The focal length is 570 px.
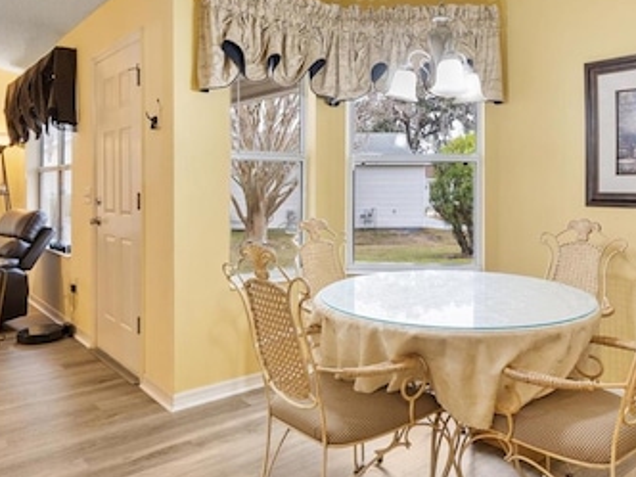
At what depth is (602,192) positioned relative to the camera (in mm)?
2974

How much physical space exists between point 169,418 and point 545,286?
6.56 ft

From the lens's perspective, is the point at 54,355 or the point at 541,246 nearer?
the point at 541,246

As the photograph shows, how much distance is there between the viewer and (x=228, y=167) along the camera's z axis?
3.33 meters

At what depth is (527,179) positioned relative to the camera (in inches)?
132

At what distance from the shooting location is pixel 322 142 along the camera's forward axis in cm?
365

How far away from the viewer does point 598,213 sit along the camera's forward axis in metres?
3.01

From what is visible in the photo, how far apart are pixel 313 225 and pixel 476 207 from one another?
115cm

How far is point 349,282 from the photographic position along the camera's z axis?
2.49 meters

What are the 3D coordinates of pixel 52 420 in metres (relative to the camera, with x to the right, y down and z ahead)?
(-1.33, 0.91, 3.11)

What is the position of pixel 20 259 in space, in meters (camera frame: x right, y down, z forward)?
(-2.46, 0.15, 5.04)

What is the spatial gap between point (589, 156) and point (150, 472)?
105 inches

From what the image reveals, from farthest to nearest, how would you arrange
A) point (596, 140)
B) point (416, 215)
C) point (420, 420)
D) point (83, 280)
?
1. point (83, 280)
2. point (416, 215)
3. point (596, 140)
4. point (420, 420)

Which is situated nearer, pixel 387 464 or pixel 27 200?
pixel 387 464

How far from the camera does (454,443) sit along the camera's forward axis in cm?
204

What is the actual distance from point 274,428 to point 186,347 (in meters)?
0.69

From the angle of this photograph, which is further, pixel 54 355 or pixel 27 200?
pixel 27 200

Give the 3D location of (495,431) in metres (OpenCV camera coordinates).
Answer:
(0.56, 0.60, 1.77)

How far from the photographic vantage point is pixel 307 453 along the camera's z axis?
2.63 m

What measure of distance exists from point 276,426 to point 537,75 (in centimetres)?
246

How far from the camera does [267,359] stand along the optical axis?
1.89 meters

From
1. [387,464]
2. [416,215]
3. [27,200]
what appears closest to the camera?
[387,464]

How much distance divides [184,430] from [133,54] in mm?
2219
